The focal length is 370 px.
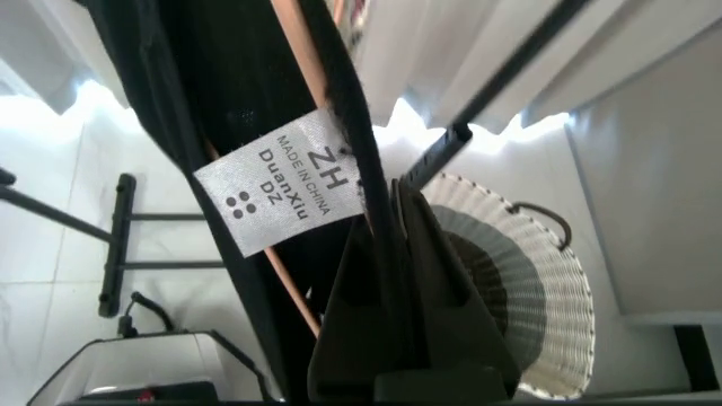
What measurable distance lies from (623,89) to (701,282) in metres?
0.65

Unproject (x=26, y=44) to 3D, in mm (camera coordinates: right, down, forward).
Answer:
(-816, -395, 882)

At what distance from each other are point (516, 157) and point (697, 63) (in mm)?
558

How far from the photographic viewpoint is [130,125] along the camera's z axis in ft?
3.68

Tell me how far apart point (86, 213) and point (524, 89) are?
1379 millimetres

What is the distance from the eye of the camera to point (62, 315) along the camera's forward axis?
959mm

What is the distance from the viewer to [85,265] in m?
1.00

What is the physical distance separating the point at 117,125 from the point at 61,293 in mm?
509

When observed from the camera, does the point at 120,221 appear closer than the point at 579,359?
No

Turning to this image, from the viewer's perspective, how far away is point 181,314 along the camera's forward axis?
3.369ft

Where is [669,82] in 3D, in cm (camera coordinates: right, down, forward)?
(95.3, -37.1, 108.7)

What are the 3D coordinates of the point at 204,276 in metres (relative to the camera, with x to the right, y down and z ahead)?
(-0.450, 0.214, 1.066)

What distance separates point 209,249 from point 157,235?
15.5cm

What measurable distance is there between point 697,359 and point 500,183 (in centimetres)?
86.0

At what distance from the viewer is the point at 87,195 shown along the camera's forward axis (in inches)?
41.19

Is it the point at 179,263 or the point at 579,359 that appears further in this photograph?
the point at 179,263

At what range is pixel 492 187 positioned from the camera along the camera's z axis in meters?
1.31

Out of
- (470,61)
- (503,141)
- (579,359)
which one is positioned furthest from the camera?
(503,141)

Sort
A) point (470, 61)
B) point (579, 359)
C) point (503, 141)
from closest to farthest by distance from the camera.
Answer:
point (579, 359)
point (470, 61)
point (503, 141)

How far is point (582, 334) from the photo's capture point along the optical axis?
2.416ft

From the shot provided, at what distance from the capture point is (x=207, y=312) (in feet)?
3.42

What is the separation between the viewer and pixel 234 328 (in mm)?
1049

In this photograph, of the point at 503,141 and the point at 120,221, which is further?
the point at 503,141
